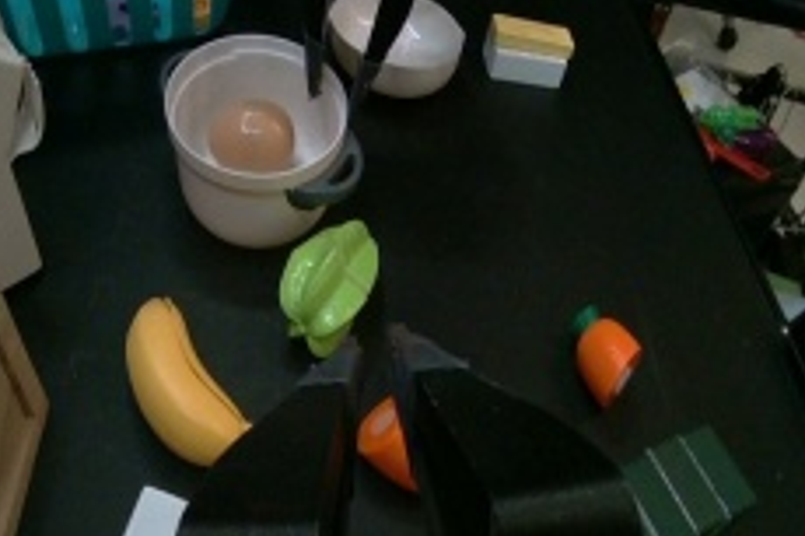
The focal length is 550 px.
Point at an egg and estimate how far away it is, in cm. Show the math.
Location: (250, 138)
Endpoints: (211, 134), (292, 134)
Span in pixels = 292 - 211 = 81 px
Real span ≈ 5.3 cm
Distance = focal length * real span / span in pixels = 550 * 5.3 / 81 = 36.0 cm
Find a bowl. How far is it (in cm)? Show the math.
Location: (243, 208)
Endpoints: (177, 156), (345, 122)
Span in pixels = sqrt((345 - 177)^2 + (156 - 122)^2) = 171 px
Real span ≈ 10.7 cm
Distance = focal length * real span / span in pixels = 550 * 10.7 / 171 = 34.4 cm
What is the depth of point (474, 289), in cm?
36.5
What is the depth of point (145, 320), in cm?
28.2
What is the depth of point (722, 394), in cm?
35.1
